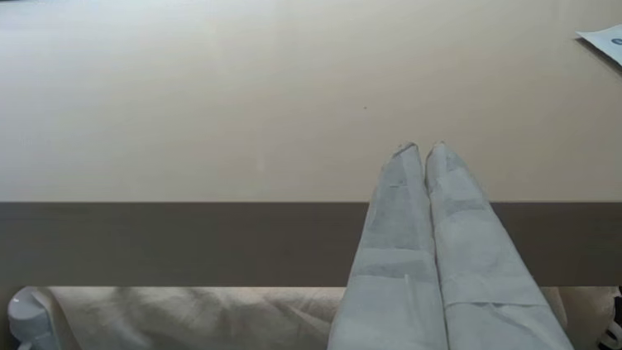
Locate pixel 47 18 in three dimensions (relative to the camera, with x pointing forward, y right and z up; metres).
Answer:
(0.529, -0.239, 0.143)

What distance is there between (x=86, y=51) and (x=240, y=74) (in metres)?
0.14

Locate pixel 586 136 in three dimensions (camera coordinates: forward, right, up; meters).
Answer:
(0.344, 0.186, 0.027)

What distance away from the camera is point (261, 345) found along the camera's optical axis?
66.9 cm

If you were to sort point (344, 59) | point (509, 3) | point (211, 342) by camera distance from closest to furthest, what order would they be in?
1. point (344, 59)
2. point (509, 3)
3. point (211, 342)

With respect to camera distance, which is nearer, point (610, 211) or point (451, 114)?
point (610, 211)

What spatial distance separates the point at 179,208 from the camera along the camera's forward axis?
1.116 feet

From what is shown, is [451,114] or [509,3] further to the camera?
[509,3]

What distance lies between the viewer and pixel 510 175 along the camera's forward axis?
0.33 metres

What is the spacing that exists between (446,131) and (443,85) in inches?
2.11

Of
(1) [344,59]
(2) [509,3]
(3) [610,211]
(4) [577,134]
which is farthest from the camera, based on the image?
(2) [509,3]

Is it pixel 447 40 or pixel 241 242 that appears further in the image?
pixel 447 40

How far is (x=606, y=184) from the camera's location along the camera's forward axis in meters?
0.31

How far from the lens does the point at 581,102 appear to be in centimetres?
37.1

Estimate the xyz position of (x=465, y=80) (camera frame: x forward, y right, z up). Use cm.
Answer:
(40.2, 11.8, 7.2)

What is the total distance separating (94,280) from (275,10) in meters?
0.28

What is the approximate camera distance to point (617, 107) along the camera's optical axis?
0.36 meters

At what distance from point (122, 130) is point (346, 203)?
17.5 cm

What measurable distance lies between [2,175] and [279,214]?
0.18m

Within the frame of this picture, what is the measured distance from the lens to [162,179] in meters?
0.35

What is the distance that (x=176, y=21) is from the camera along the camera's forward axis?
1.661 feet

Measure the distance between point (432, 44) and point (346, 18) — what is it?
0.09 metres

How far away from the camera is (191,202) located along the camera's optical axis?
13.23 inches
